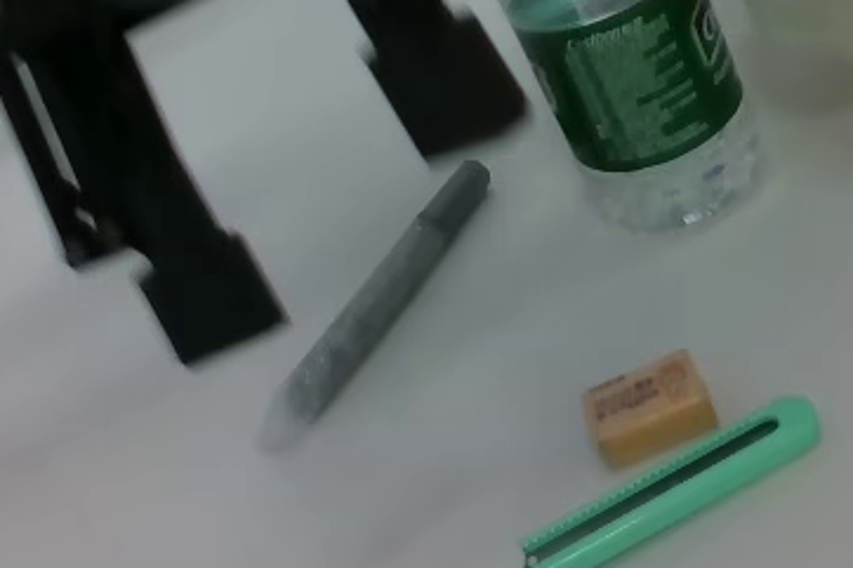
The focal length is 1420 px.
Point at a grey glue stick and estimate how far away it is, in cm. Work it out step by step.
Pixel: (380, 300)
Edge pixels: (263, 449), (487, 169)
Size in pixels = sqrt((487 - 263)**2 + (449 - 169)**2) = 359 px
True size ~ 12.7 cm
Depth = focal length * true size / size in pixels = 1420 * 12.7 / 359 = 50.2 cm
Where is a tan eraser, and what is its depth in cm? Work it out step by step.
Pixel: (651, 406)
Edge pixels: (590, 437), (706, 385)
Size in pixels = sqrt((706 - 590)**2 + (437 - 385)**2) = 127 px
True size ~ 3.3 cm
Depth = focal length * true size / size in pixels = 1420 * 3.3 / 127 = 36.9 cm
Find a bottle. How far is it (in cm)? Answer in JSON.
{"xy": [609, 24], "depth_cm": 41.3}
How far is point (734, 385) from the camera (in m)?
0.39
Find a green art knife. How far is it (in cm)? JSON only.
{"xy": [639, 522], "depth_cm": 35.2}
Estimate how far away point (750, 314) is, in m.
0.41
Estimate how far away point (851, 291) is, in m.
0.40
